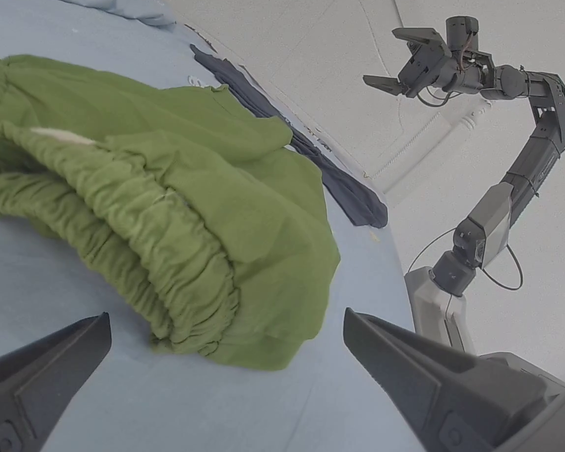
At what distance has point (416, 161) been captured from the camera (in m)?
0.868

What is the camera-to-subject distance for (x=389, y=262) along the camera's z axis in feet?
1.711

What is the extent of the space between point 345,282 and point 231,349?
0.210m

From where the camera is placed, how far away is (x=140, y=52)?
33.5cm

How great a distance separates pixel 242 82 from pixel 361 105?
44.8 cm

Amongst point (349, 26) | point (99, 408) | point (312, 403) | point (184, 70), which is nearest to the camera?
point (99, 408)

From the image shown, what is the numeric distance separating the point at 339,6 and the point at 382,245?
0.821 meters

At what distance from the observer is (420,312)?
0.457 meters

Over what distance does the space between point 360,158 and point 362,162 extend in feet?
0.056

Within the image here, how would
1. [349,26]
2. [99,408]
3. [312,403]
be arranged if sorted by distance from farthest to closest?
[349,26] → [312,403] → [99,408]

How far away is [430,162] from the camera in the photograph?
2.806ft

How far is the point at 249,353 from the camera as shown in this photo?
13.5 cm

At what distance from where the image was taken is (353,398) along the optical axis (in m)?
0.190

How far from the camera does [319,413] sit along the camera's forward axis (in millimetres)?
157

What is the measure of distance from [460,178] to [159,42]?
104.0 centimetres

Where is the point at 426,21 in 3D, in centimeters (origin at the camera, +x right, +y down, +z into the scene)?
(53.9, -67.0, 67.8)

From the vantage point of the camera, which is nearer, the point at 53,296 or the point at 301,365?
the point at 53,296

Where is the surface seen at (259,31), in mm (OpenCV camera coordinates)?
(-59, -747, 816)

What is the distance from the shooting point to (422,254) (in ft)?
3.120

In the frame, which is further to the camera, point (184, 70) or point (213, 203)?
point (184, 70)

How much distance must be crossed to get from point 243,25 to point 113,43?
0.744 metres

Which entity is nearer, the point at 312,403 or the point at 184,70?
the point at 312,403

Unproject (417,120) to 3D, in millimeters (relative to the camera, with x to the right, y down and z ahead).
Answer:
(486, -348, 818)
